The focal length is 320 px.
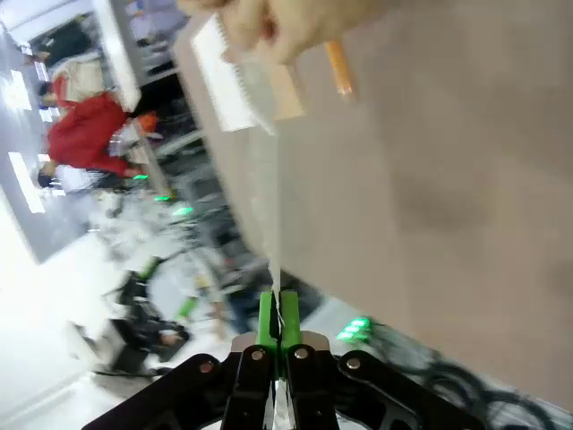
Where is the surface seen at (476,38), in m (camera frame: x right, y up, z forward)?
(0.137, 0.133, 0.180)

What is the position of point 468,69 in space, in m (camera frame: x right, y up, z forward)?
(0.138, 0.116, 0.201)

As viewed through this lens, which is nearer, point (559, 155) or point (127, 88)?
point (559, 155)

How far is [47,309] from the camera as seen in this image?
2.949 m

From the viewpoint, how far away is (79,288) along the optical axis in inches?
124.79

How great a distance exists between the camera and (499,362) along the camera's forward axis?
0.308 metres

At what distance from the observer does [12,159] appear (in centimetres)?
317.7

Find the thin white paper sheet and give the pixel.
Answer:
(268, 215)

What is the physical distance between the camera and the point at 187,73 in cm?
68.1

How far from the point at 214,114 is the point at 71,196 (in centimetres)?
403.0

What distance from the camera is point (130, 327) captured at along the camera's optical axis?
1.366ft

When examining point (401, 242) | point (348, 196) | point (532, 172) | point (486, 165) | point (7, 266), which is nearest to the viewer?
point (532, 172)

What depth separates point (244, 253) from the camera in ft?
9.893

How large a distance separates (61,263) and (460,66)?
415.3 centimetres

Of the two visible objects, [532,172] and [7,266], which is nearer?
[532,172]

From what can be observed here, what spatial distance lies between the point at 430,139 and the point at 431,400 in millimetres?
247

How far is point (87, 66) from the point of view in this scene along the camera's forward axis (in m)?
2.696

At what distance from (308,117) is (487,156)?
0.238m
